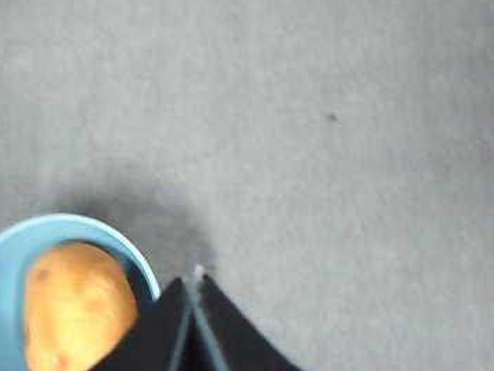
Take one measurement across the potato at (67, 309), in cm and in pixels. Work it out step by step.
Real size ≈ 6.4 cm
Edges: (24, 345), (122, 267)
Size in the image = sqrt((122 - 24)^2 + (345 - 267)^2) = 125 px
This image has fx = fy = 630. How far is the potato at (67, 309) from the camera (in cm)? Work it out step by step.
Depth = focal length * real size / size in the image = 630 * 6.4 / 125 = 32.3 cm
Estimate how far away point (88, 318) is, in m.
0.320
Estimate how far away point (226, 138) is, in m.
0.391
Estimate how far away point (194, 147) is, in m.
0.394
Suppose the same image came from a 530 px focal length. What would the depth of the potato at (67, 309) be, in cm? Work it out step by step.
Depth = focal length * real size / size in the image = 530 * 6.4 / 125 = 27.1 cm
